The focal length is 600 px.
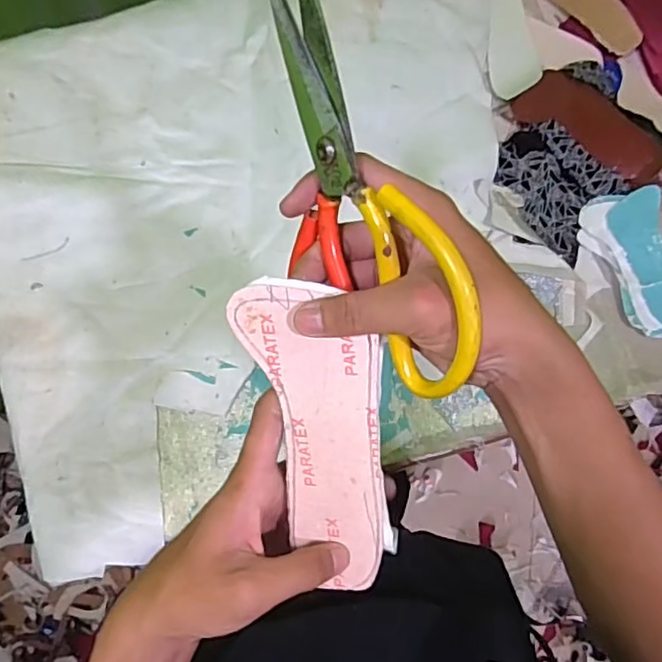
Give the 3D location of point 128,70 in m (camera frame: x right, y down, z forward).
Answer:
(-0.238, -0.306, 0.744)

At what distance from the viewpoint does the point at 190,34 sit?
0.76 metres

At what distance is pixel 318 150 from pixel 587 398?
0.579 feet

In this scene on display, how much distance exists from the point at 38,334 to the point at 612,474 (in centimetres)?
61.1

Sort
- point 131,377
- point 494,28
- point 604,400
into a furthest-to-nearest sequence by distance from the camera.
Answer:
point 494,28 > point 131,377 > point 604,400

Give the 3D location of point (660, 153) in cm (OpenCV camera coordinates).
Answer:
(38.9, -20.7, 71.7)

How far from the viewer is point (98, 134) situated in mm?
726

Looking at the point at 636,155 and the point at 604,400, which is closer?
the point at 604,400

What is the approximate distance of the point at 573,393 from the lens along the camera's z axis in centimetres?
28.5

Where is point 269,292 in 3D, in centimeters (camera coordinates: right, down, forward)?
(-3.0, -1.8, 30.2)

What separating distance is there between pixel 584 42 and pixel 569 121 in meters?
0.12

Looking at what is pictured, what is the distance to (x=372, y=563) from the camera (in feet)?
1.01

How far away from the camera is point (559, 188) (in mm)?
731

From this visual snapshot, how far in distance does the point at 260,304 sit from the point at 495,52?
599mm

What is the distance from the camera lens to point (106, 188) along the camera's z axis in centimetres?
71.5

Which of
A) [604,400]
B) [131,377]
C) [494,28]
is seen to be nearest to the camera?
[604,400]

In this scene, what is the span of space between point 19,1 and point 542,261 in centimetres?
119.0

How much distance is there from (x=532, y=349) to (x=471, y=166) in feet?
1.66

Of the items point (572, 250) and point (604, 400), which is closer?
point (604, 400)

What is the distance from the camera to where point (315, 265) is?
1.040 feet

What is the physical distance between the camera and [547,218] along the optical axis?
2.389ft

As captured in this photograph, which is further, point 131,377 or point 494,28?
point 494,28

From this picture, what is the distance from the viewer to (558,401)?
29.0 cm
